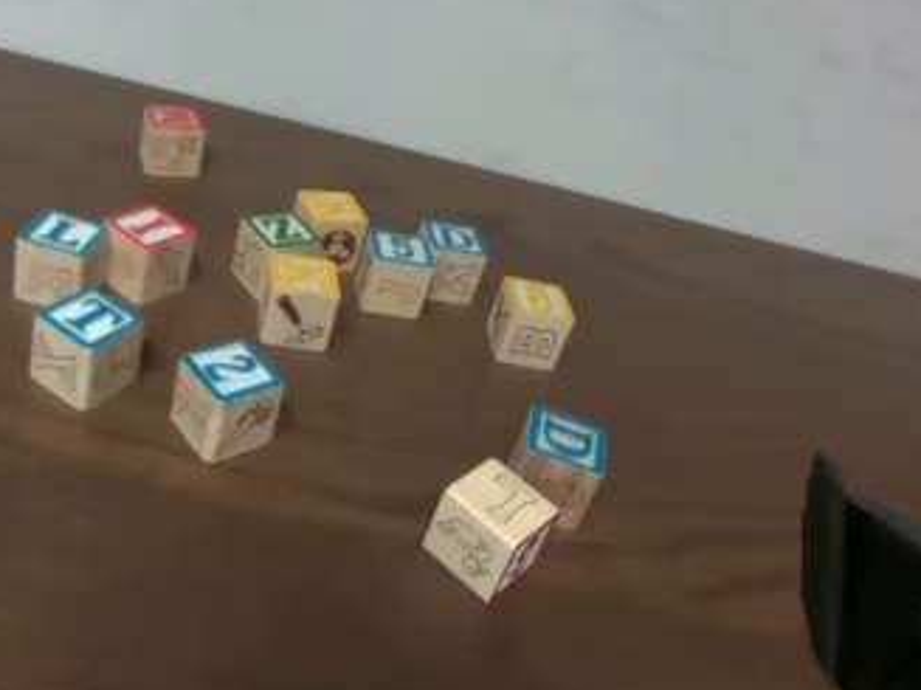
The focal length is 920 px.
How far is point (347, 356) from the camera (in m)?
0.411
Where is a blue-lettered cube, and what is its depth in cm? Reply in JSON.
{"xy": [85, 325], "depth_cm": 33.8}
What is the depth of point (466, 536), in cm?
31.0
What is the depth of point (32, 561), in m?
0.284
